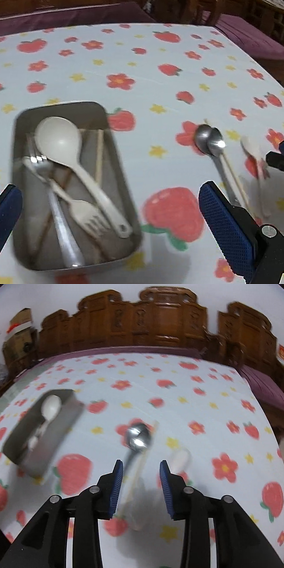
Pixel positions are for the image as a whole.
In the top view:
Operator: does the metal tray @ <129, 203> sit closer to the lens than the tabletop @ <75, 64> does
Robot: Yep
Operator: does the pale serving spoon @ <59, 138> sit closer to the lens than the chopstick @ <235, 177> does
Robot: Yep
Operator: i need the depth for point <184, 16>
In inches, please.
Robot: 30.4
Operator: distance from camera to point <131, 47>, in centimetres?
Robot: 53.0
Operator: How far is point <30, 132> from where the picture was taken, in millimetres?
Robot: 289
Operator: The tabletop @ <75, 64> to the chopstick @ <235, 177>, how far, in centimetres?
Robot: 38.2
